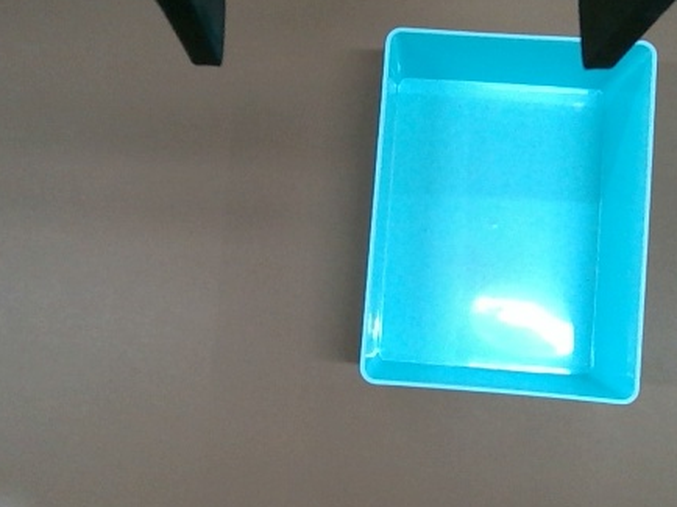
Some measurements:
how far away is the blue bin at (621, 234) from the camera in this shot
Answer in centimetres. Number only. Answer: 55.8
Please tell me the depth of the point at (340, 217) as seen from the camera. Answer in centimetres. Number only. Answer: 64.3
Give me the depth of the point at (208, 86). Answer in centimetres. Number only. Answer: 66.7
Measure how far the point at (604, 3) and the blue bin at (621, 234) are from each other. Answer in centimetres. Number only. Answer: 47.2
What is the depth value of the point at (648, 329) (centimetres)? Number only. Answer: 60.1
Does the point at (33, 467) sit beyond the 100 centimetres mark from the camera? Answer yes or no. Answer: No.
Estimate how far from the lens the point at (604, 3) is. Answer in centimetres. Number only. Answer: 13.6
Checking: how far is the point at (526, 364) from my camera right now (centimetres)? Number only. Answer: 61.2
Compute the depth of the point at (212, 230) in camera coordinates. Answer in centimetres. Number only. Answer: 65.7
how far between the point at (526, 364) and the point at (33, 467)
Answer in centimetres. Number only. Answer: 53.9
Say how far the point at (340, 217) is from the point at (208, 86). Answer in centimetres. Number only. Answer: 20.6
